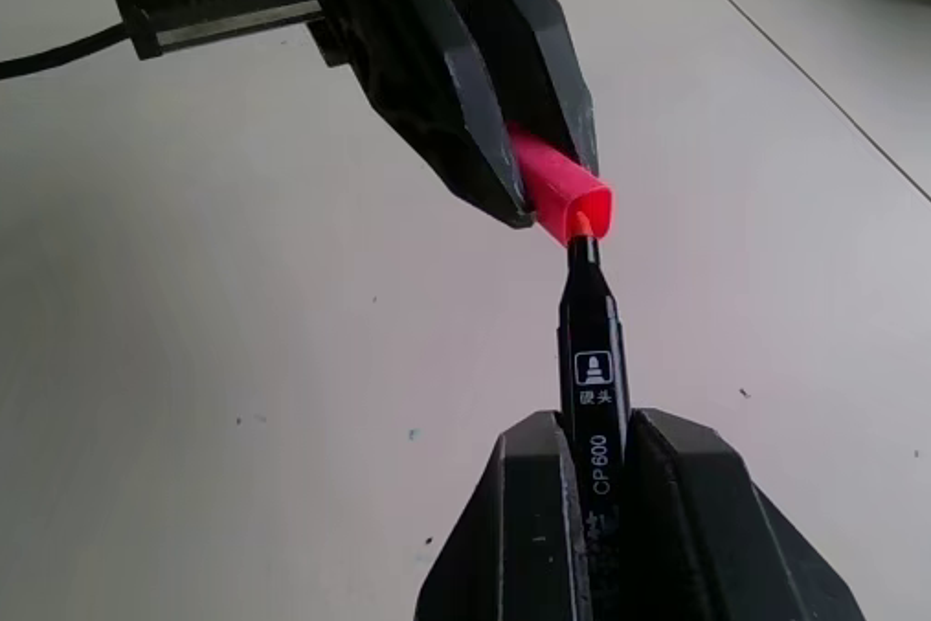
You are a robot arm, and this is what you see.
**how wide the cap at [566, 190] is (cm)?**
1.1 cm

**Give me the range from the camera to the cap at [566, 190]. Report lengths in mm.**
111 mm

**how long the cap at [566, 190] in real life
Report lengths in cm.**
1.8 cm

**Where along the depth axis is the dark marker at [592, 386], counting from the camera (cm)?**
9.6 cm

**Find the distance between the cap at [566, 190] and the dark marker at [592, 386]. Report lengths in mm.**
34 mm

